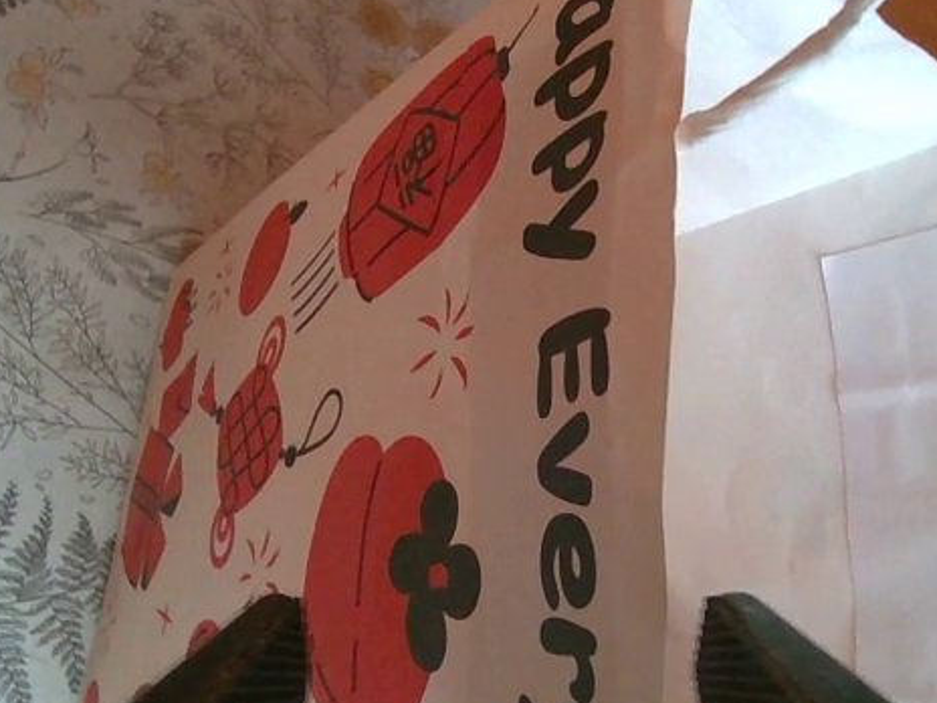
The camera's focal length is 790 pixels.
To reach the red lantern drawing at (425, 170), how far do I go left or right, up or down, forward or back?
0.016m to the left; 0.035m up; 0.090m forward
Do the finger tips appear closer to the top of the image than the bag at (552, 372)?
no
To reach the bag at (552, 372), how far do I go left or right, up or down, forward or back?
0.006m to the right; 0.022m up; 0.026m forward
